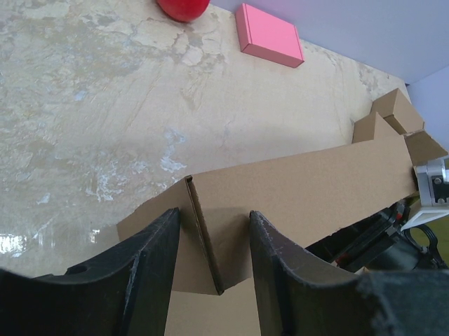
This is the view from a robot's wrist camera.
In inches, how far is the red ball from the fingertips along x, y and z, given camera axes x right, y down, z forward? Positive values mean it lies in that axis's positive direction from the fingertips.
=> -2.1, -9.6, 8.8
